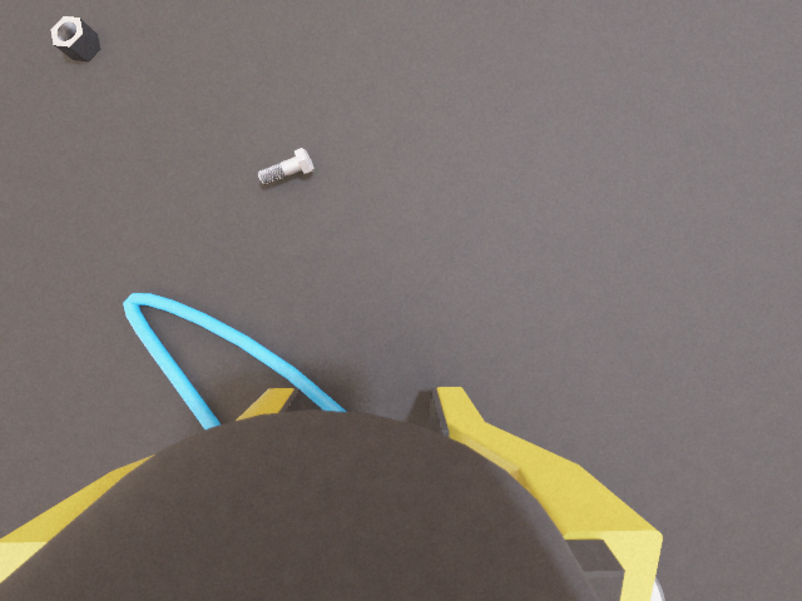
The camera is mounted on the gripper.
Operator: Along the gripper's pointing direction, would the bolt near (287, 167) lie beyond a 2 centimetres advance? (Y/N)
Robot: Y
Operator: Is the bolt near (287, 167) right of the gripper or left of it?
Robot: Left
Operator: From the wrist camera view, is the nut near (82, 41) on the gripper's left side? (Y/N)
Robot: Y
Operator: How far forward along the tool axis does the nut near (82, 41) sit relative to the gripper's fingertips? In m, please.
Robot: 0.072 metres
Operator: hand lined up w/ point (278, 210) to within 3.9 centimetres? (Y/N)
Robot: N
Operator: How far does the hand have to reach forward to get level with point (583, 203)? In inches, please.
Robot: 1.0 inches
